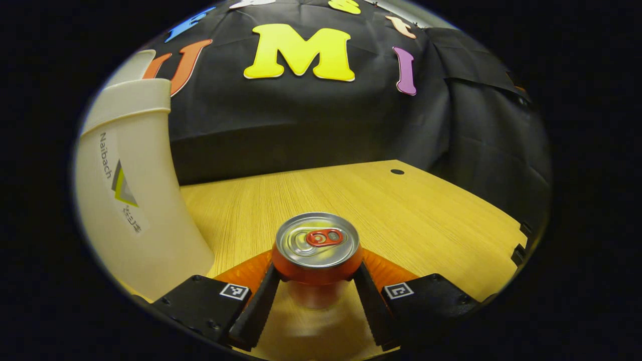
**Question:** What depth does the camera see the wooden table at <411, 215> at, in inches?
**Answer:** 12.0 inches

**Question:** I need to know: is the orange pop can at <317, 253> nearer the camera than the spot at pixel <393, 173> is? Yes or no?
**Answer:** yes

**Question:** Give the depth of the spot at pixel <420, 83> relative to the camera. (in inches)
**Answer:** 17.6 inches

**Question:** Which lies at the greater depth: the spot at pixel <303, 113> or the spot at pixel <379, 277>?
**Answer:** the spot at pixel <303, 113>

**Question:** Checking: how far is the wooden table at <411, 215> from the spot at pixel <393, 173>, in inches?
**Answer:** 10.2 inches

